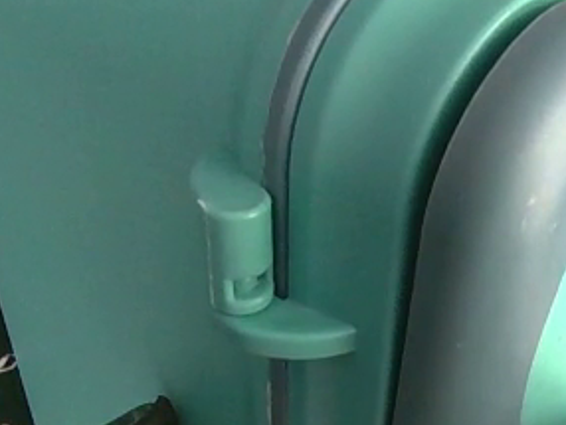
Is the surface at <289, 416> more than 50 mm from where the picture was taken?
Yes.
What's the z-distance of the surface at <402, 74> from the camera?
8.2 cm.
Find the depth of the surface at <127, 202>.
12.7 cm.
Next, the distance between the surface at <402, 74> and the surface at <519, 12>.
1.4 cm.
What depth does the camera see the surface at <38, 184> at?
15.5 cm.
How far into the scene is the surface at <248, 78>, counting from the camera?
9.4 cm.
